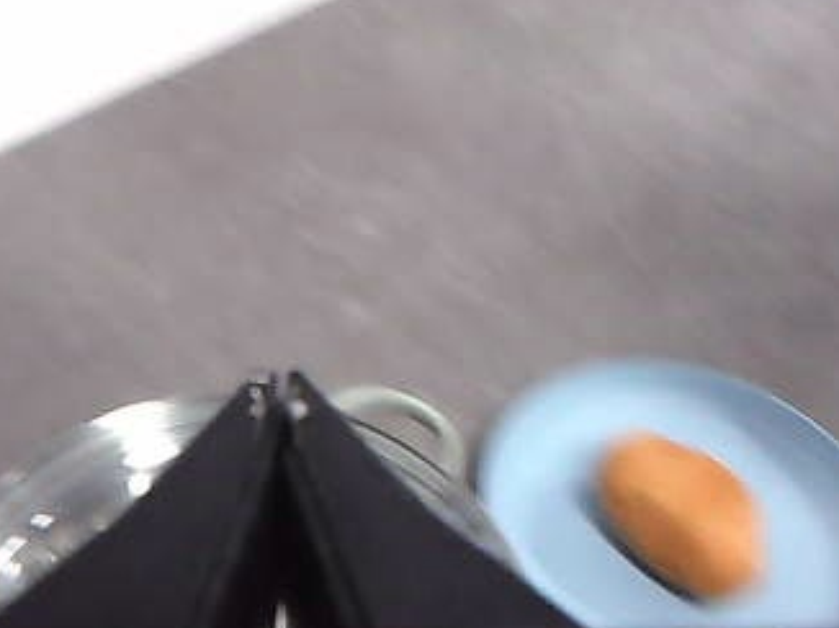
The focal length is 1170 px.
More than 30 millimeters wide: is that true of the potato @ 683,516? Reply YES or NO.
YES
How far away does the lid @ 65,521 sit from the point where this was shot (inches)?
19.0 inches
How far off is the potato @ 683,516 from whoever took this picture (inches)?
21.9 inches
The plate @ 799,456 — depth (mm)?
618 millimeters
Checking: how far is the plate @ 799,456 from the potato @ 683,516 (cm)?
10.4 centimeters
